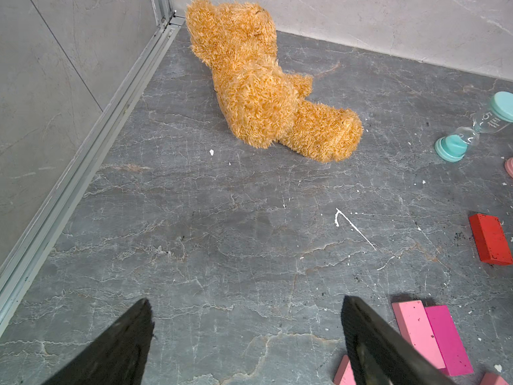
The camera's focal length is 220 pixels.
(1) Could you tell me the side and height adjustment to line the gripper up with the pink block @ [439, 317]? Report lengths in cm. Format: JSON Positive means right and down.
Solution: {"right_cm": 21.3, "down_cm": 14.2}
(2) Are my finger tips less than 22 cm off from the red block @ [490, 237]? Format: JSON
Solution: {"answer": false}
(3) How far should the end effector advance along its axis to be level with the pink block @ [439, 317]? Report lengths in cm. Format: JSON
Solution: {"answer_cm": 9.6}
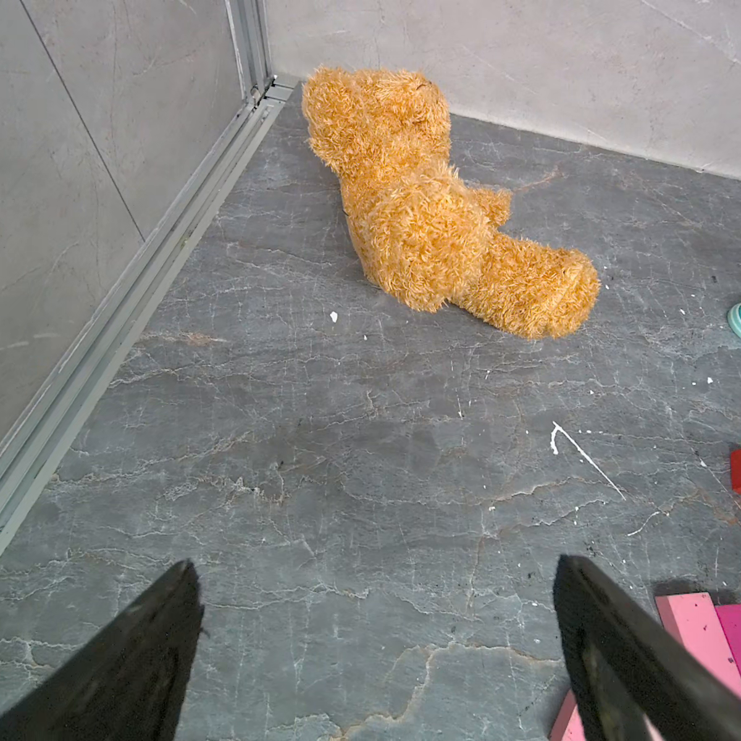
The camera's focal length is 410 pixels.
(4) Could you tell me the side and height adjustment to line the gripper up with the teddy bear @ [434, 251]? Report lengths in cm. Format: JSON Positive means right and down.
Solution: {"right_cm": 2.8, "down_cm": -3.7}
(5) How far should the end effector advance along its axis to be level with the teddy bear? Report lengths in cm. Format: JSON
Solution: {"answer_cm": 15.2}
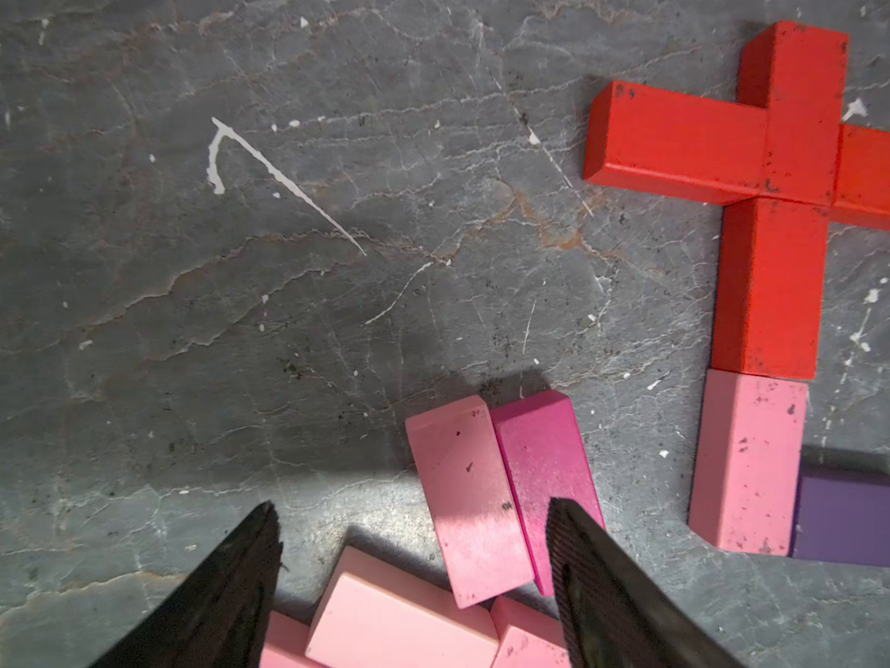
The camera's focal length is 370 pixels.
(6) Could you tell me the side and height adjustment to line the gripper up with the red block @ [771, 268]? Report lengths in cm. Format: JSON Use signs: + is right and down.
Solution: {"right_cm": 12.7, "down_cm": -4.4}
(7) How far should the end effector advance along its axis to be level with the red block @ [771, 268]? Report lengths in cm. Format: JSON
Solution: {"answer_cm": 6.4}
